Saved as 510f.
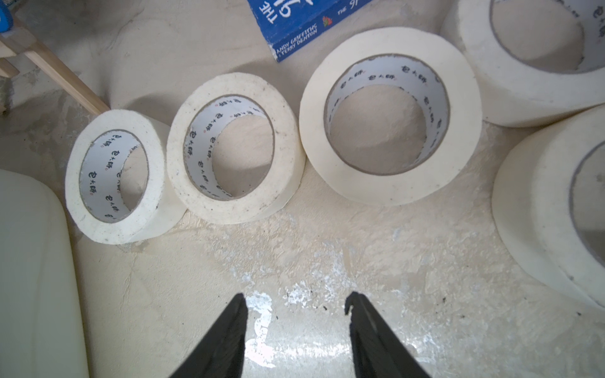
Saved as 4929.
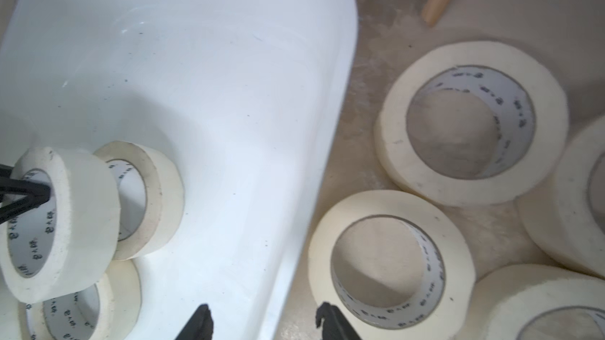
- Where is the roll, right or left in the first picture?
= right
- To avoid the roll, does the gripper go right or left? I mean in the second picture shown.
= left
